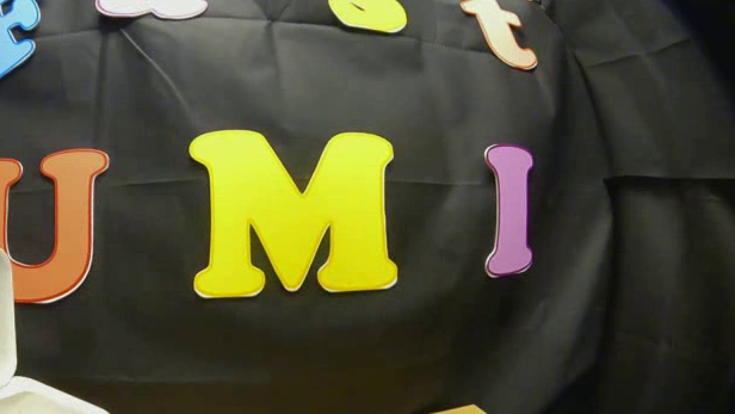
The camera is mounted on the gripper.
> Which is more close to camera, the spot at pixel column 244, row 41 or the spot at pixel column 140, row 384? Format: JSON
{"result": "spot at pixel column 140, row 384"}
> State how much farther from the camera the spot at pixel column 486, row 123 is than the spot at pixel column 276, row 117. (in cm) Format: JSON
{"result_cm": 14.5}
> So how far away from us is the spot at pixel column 295, row 104 in this picture, in cm? Format: JSON
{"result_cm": 62.8}
